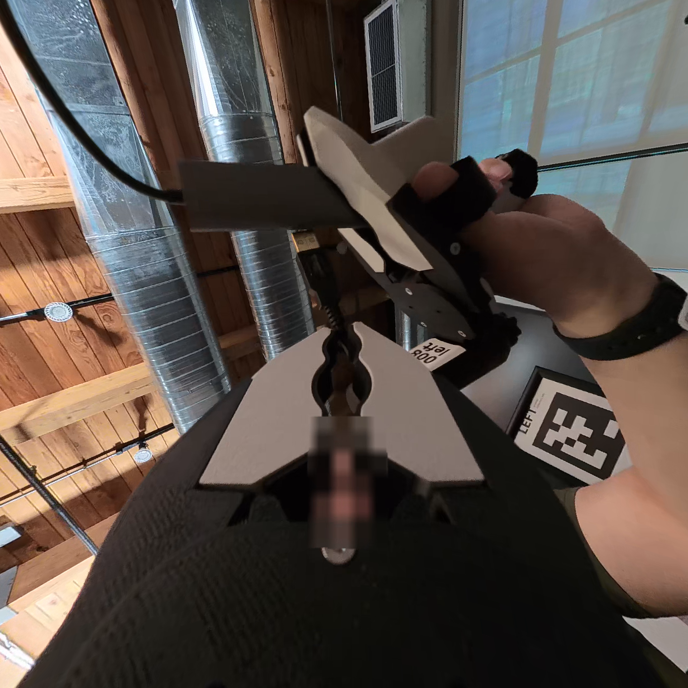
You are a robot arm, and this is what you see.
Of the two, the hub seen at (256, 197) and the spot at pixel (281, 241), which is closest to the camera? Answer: hub seen at (256, 197)
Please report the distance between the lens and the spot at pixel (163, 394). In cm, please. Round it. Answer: 196
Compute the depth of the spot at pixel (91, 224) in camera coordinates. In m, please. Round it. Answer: 1.47
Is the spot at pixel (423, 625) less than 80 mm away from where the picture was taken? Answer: Yes
